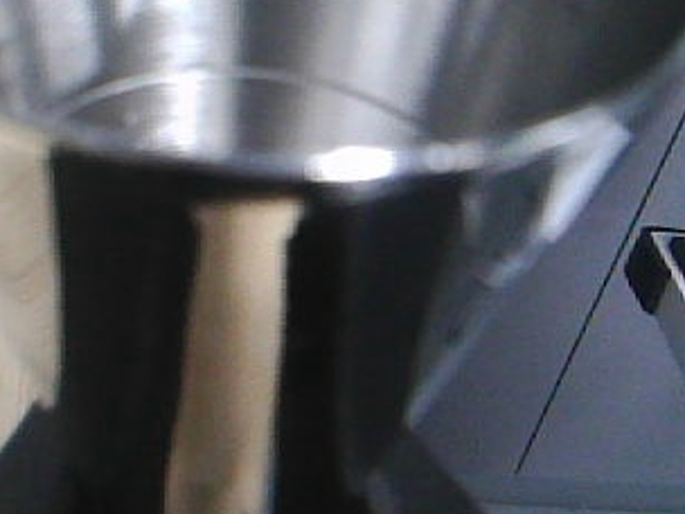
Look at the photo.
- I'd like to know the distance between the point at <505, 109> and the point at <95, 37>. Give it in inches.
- Roughly 1.6 inches.
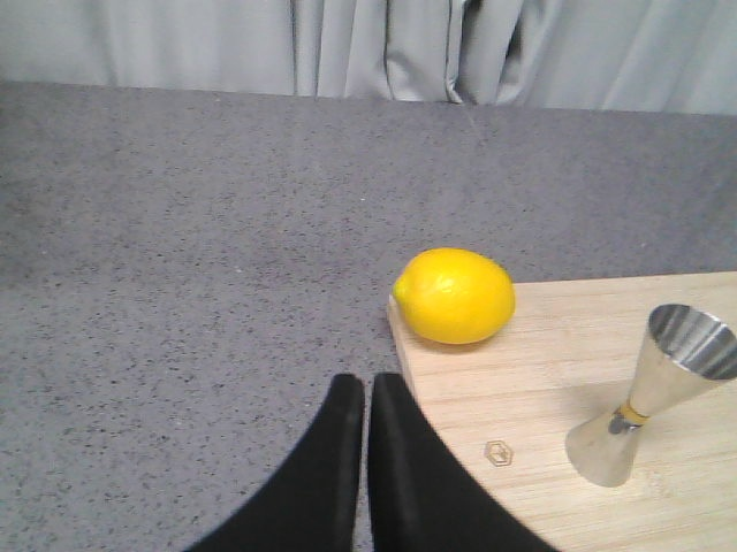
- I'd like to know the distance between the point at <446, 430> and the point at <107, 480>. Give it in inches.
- Roughly 7.8 inches.
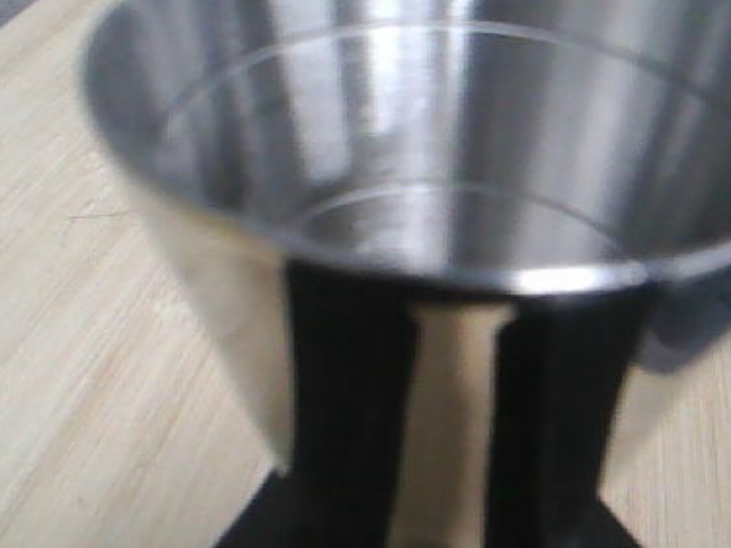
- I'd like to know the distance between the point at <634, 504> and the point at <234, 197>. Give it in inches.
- Roughly 5.8 inches.
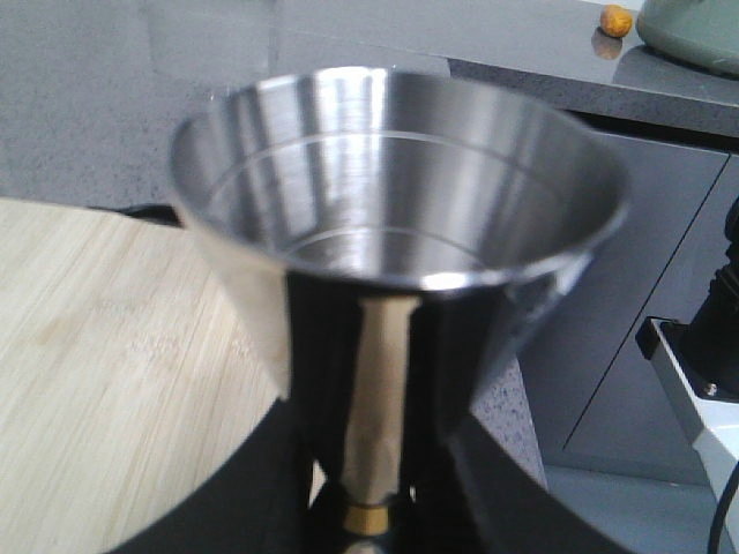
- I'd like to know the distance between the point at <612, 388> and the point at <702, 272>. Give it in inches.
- Roughly 11.8 inches.
